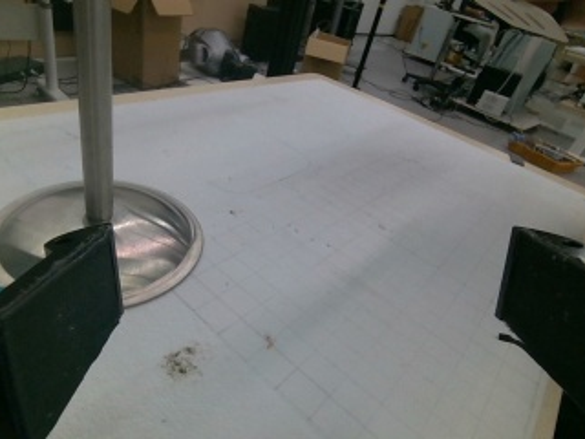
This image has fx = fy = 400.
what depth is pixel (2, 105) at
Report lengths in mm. 1574 millimetres.
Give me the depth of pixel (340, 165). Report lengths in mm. 488 millimetres.
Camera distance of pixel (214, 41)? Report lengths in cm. 230.5 centimetres.
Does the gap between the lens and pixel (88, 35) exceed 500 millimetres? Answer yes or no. No.
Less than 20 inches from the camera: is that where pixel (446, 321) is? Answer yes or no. Yes.
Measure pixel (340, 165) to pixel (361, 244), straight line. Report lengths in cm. 15.5 centimetres.
